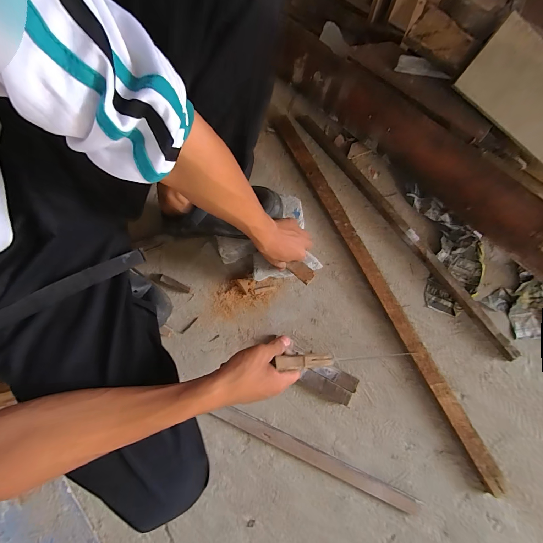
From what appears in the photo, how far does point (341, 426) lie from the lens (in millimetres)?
602

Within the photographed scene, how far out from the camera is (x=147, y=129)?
200 mm

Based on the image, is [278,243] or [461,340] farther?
[461,340]

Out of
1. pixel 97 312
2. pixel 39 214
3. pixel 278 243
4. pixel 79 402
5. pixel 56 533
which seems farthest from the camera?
pixel 56 533

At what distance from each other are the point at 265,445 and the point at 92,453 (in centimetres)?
41.0

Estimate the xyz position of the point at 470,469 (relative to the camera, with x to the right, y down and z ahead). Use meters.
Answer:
(0.416, 0.413, 0.573)

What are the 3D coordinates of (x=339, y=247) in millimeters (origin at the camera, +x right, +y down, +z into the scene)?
(169, -61, 684)

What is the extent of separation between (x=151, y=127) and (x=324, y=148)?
63.1 cm

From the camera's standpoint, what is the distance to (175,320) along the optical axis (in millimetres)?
652

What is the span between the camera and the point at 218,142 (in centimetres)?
27.7

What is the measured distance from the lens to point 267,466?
1.902 ft

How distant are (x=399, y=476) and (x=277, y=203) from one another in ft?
2.03

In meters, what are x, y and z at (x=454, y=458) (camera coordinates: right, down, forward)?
(0.387, 0.395, 0.579)

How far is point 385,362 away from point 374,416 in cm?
11.7

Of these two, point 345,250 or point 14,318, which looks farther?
point 345,250

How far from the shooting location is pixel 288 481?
0.57 m

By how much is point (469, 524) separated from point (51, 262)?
2.872 ft

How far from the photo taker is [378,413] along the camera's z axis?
0.60m

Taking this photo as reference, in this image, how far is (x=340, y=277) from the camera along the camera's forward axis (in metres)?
0.67

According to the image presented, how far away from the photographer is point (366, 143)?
0.72m

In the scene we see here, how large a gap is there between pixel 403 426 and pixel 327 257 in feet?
1.33

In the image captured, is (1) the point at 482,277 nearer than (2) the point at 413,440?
No

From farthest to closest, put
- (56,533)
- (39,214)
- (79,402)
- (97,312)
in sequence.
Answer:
(56,533), (97,312), (39,214), (79,402)
